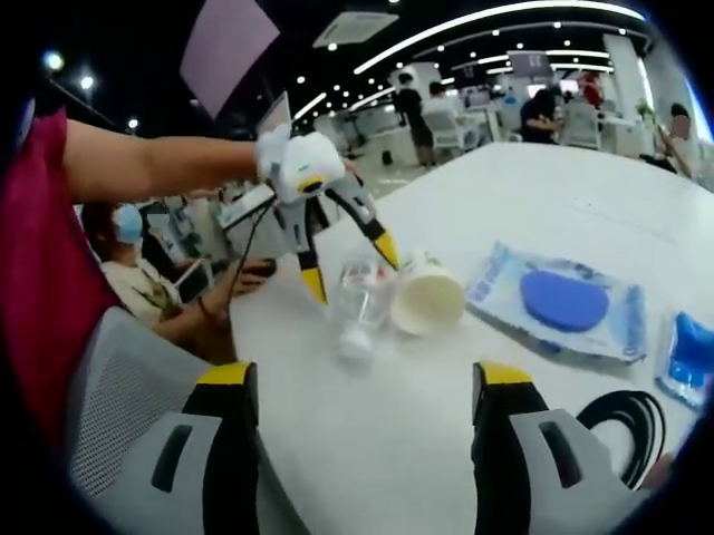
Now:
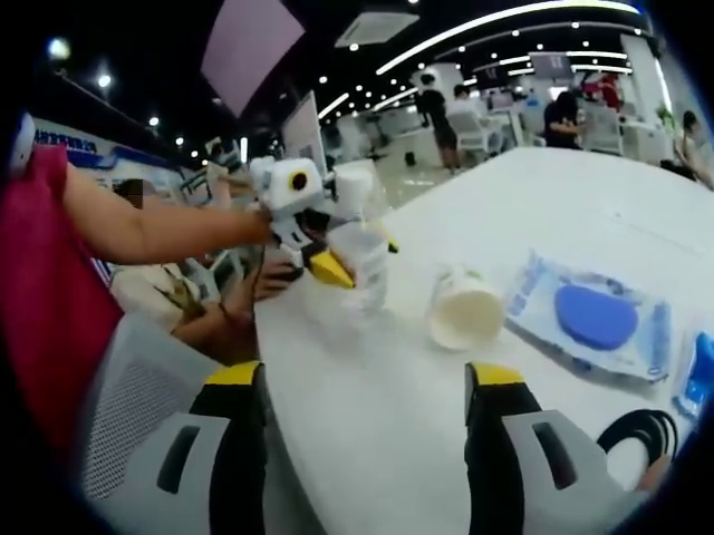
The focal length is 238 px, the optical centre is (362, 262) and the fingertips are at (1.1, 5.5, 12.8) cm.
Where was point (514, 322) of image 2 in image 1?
[477, 307]
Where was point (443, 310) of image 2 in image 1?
[404, 296]
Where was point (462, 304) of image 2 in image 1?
[422, 290]
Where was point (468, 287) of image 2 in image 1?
[427, 272]
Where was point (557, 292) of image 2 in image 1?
[523, 278]
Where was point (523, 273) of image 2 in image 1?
[488, 260]
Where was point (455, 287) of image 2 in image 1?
[415, 272]
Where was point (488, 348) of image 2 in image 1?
[450, 332]
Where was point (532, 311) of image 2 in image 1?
[497, 296]
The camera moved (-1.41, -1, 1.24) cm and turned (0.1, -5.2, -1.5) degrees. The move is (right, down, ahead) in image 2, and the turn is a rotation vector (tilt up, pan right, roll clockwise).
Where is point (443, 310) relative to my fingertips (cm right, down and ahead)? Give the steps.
Match in image 1: (404, 296)
Lens distortion: too large to triangulate
Depth ≈ 19.5 cm
Right of the camera ≈ 7.1 cm
Down from the camera ≈ 4.1 cm
From the fingertips = (right, down, depth) - fingertips = (7.1, 4.1, 19.5) - (1.1, 5.5, 12.8) = (6.0, -1.4, 6.7) cm
Between the fingers? no
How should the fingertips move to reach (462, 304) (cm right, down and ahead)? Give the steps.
Match in image 1: (422, 290)
Lens distortion: too large to triangulate
Depth ≈ 18.8 cm
Right of the camera ≈ 8.6 cm
Down from the camera ≈ 3.6 cm
From the fingertips = (right, down, depth) - fingertips = (8.6, 3.6, 18.8) - (1.1, 5.5, 12.8) = (7.5, -1.9, 6.0) cm
Between the fingers? no
